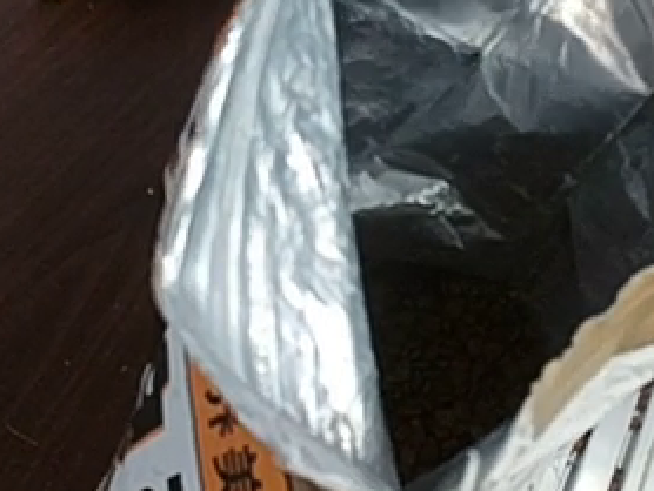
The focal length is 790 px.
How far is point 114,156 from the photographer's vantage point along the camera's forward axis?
0.47 metres

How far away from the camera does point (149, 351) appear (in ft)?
1.34

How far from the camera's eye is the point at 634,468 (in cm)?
42.9

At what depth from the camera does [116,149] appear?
1.541 feet

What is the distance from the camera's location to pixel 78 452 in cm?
37.3

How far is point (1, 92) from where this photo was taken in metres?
0.47

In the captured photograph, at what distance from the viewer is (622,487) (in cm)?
42.0

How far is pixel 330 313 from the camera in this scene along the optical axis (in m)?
0.09

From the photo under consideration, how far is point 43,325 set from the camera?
402 mm
